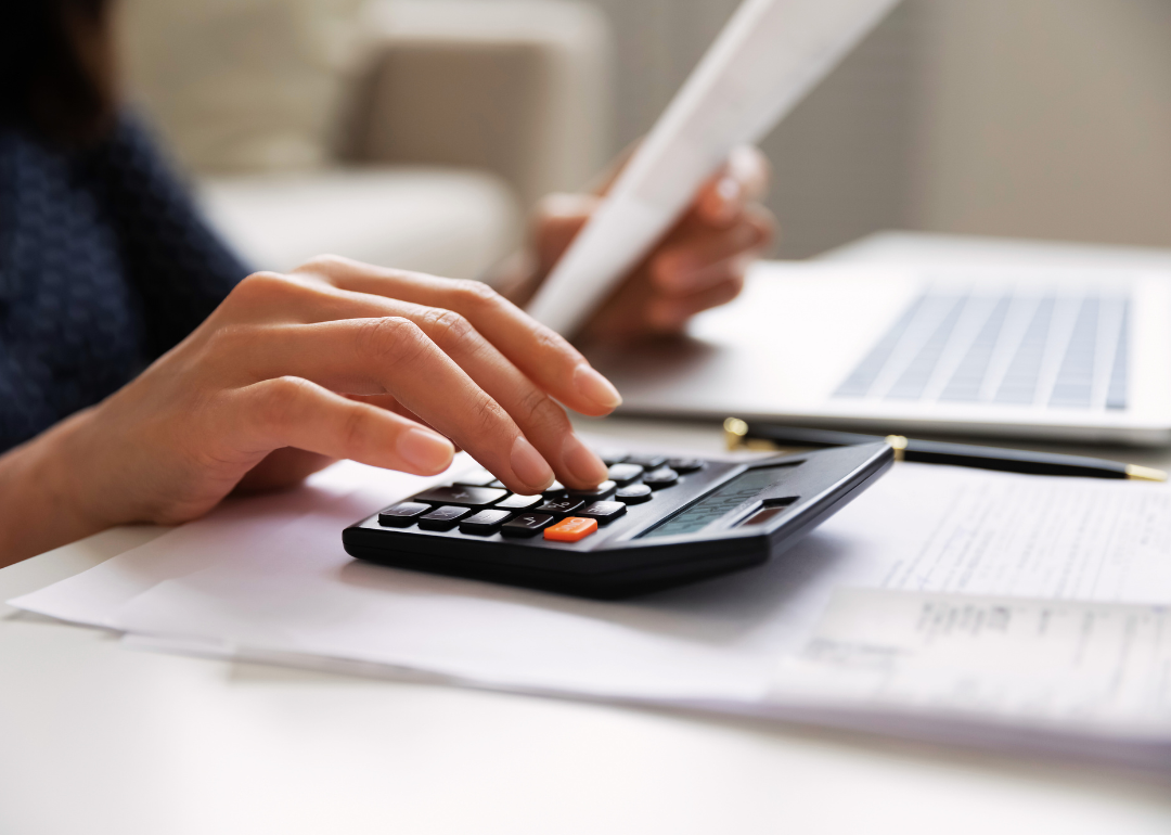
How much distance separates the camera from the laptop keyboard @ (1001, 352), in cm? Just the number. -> 63.8
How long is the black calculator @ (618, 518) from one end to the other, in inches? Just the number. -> 6.0
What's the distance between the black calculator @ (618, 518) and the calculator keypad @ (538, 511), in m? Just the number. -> 0.023
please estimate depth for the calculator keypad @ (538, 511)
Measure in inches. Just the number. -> 17.7
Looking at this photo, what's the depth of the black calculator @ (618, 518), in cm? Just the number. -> 44.6
